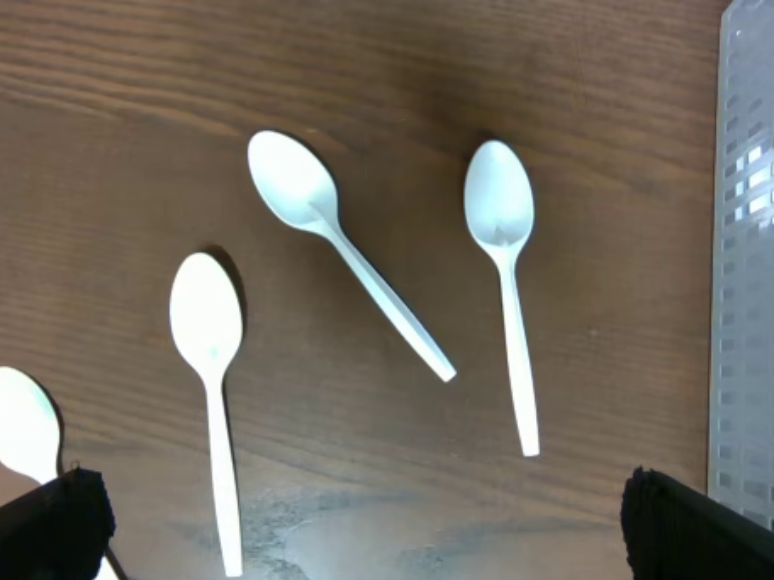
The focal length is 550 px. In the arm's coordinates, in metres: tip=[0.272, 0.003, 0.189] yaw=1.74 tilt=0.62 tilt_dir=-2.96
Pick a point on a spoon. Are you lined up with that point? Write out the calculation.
Spoon: at (296, 187)
Spot straight below the gripper: (357, 430)
Offset right in the picture ~ -0.035 m
Offset up in the picture ~ 0.131 m
Picture right, in the arm's axes = (cos(yaw), sin(yaw)) = (cos(1.74), sin(1.74)) = (-0.168, 0.986)
Picture up, in the arm's axes = (-sin(yaw), cos(yaw)) = (-0.986, -0.168)
Move = offset right * picture right + offset up * picture up = -0.035 * (-0.168, 0.986) + 0.131 * (-0.986, -0.168) = (-0.123, -0.057) m
Goal = tip + move = (0.272, 0.003) + (-0.123, -0.057) = (0.149, -0.054) m
Distance to move = sqrt((-0.123)**2 + (-0.057)**2) = 0.136 m
Lined up (within 0.02 m)? 0.136 >= 0.02, so no
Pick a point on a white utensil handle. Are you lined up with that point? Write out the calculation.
White utensil handle: at (401, 319)
Spot straight below the gripper: (357, 430)
Offset right in the picture ~ 0.022 m
Offset up in the picture ~ 0.060 m
Picture right, in the arm's axes = (cos(yaw), sin(yaw)) = (cos(1.74), sin(1.74)) = (-0.168, 0.986)
Picture up, in the arm's axes = (-sin(yaw), cos(yaw)) = (-0.986, -0.168)
Move = offset right * picture right + offset up * picture up = 0.022 * (-0.168, 0.986) + 0.060 * (-0.986, -0.168) = (-0.063, 0.012) m
Goal = tip + move = (0.272, 0.003) + (-0.063, 0.012) = (0.209, 0.015) m
Distance to move = sqrt((-0.063)**2 + 0.012**2) = 0.064 m
Lined up (within 0.02 m)? 0.064 >= 0.02, so no
